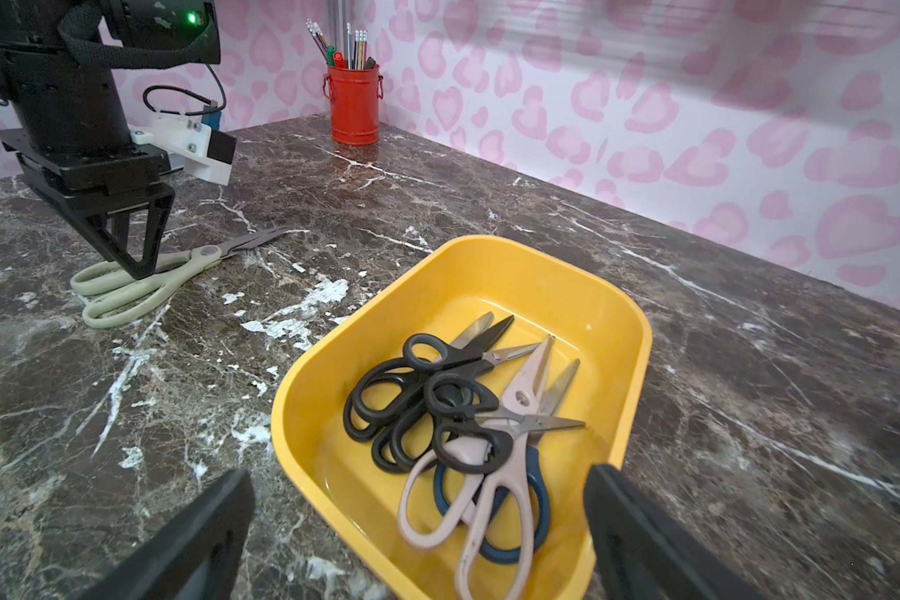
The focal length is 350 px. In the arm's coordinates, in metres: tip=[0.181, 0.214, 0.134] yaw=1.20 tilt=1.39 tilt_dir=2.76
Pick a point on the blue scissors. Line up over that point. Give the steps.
Blue scissors: pixel (501, 555)
Going straight down, the gripper lands at: (405, 567)
Gap right in the picture ~ 0.051 m
Gap up in the picture ~ 0.021 m
Picture right, in the arm's axes = (cos(yaw), sin(yaw)) = (cos(1.20), sin(1.20)) = (0.362, 0.932)
Picture up, in the arm's axes = (-sin(yaw), cos(yaw)) = (-0.932, 0.362)
Move = gap right * picture right + gap up * picture up = 0.051 * (0.362, 0.932) + 0.021 * (-0.932, 0.362) = (-0.001, 0.055) m
New position = tip + move = (0.181, 0.214) + (-0.001, 0.055) = (0.180, 0.269) m
Distance to move = sqrt((-0.001)**2 + 0.055**2) = 0.055 m
Lined up already (within 0.02 m)? 0.055 >= 0.02, so no
